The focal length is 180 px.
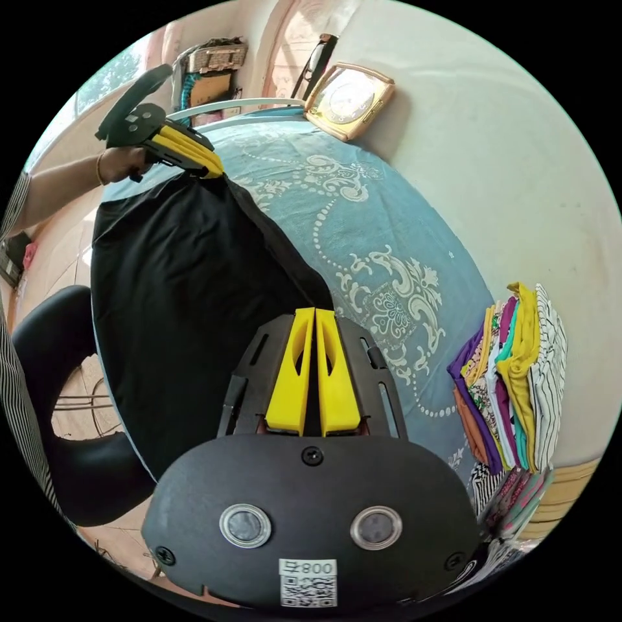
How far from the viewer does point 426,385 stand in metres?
0.364

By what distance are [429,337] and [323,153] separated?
78.6cm

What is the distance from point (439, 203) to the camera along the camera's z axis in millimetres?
589

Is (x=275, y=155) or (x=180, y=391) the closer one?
(x=180, y=391)

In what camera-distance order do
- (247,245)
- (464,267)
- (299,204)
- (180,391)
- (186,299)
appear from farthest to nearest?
(464,267) → (299,204) → (247,245) → (186,299) → (180,391)

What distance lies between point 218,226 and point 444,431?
74.5cm

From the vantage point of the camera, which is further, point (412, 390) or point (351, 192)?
point (351, 192)

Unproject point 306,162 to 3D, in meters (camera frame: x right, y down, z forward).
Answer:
(-0.026, -0.555, 0.522)

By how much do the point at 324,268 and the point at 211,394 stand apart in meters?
0.334

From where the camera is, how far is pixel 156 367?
0.241 m

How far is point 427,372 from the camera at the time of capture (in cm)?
37.7

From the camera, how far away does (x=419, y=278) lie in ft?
1.501

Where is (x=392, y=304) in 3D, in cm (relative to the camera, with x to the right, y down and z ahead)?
(18.9, -2.6, 40.9)

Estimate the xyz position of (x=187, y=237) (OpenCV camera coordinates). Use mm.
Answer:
(-278, -171, 322)

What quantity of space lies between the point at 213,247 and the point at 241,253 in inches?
2.55

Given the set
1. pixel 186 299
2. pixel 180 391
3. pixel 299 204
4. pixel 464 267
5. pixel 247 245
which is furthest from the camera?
pixel 464 267

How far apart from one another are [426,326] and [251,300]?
424 mm

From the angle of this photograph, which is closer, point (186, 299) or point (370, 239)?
point (186, 299)

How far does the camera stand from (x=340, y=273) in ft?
1.310

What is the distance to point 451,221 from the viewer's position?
58.4cm

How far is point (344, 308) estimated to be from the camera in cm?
37.4

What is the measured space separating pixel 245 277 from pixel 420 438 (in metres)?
0.522

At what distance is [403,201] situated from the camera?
1.872 feet
